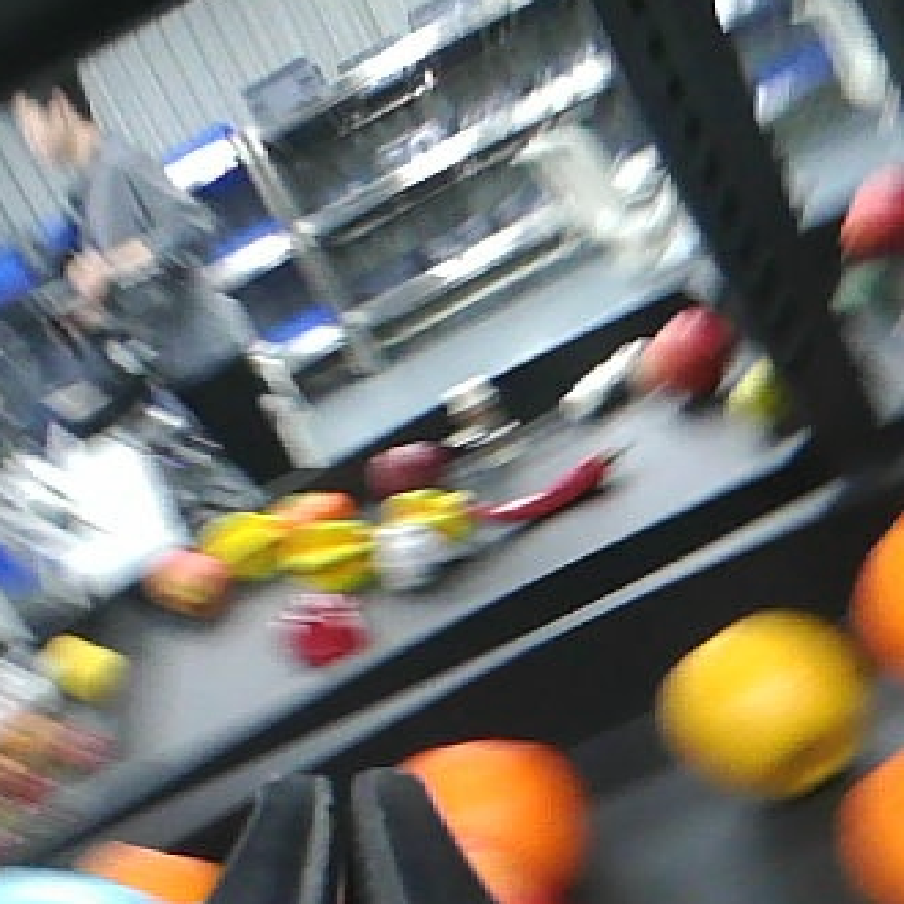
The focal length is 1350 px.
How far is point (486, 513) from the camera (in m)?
1.292
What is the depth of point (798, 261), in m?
0.784
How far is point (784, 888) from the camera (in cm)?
60.8
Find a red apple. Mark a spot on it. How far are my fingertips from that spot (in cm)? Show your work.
Where the fingertips would meet: pixel (336, 880), depth ≈ 12.0 cm
Red apple: pixel (686, 357), depth ≈ 132.8 cm
Ahead = object depth − fingertip depth = 132.8 − 12.0 = 120.8 cm
Right of the fingertips ≈ 34.3 cm
Down from the fingertips ≈ -21.1 cm
Total distance = √(ahead² + right² + down²) = √(120.8² + 34.3² + (-21.1)²) = 127.3 cm
